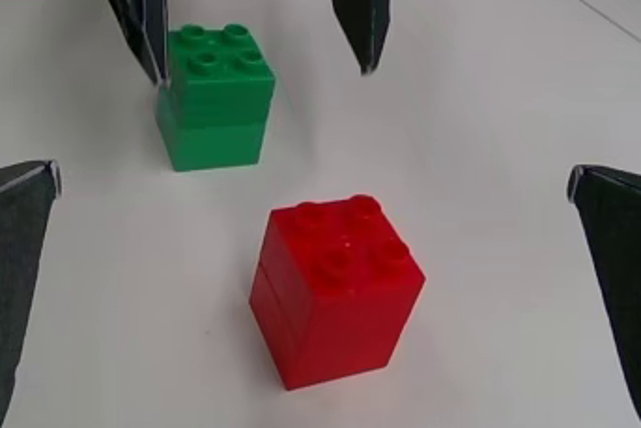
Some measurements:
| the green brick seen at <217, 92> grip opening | 3.2 cm |
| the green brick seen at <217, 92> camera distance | 23.1 cm |
